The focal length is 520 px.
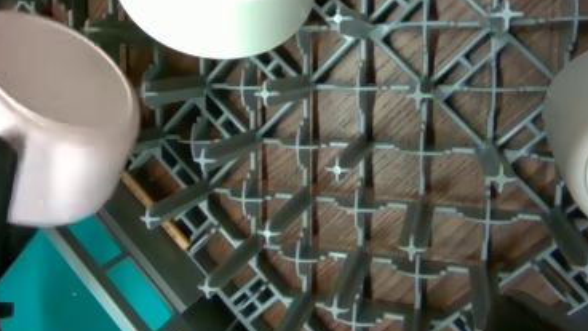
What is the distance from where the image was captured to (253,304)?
0.382m

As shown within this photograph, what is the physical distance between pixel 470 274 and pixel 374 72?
136 mm

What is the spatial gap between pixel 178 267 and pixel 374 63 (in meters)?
0.196

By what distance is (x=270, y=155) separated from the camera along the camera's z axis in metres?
0.367

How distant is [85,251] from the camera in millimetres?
318

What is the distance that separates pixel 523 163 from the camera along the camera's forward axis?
317 millimetres

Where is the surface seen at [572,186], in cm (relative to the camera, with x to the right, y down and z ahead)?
(11.1, 0.8, 22.0)

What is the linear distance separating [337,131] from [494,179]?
9.8cm

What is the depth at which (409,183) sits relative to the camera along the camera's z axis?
34.0 cm

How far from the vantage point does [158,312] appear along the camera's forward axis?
0.342m

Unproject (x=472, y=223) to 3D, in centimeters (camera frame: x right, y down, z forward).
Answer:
(10.8, 3.5, 33.3)

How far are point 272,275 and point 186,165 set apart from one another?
100 mm

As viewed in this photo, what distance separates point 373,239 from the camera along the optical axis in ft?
1.162

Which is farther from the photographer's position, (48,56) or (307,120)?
(307,120)

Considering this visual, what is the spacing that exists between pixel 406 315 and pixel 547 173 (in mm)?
122

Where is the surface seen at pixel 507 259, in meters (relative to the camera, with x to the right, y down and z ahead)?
(0.129, 0.057, 0.334)

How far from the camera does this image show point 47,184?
227 mm

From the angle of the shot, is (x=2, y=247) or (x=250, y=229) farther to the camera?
(x=250, y=229)

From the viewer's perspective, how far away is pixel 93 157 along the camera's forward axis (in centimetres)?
23.4

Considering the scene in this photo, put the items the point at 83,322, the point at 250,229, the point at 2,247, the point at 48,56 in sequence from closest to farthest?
the point at 2,247
the point at 48,56
the point at 250,229
the point at 83,322

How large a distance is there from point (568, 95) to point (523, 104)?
59 millimetres

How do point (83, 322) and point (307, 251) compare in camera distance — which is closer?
point (307, 251)

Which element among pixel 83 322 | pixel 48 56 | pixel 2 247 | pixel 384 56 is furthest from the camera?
pixel 83 322
